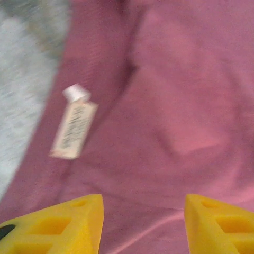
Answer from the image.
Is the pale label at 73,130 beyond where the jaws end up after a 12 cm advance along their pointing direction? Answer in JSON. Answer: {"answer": false}
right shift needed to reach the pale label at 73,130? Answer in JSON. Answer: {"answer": false}
